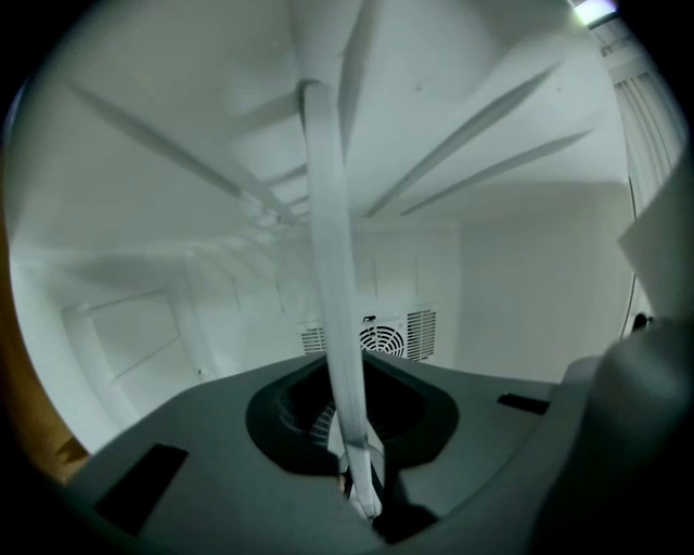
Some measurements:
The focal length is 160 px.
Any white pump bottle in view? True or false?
false
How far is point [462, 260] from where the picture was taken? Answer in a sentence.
The camera is 20.8 cm from point [462, 260].
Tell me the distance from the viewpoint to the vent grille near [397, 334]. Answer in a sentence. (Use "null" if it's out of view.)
It's about 20.9 cm away.
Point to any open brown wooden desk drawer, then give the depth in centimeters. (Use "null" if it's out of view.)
null
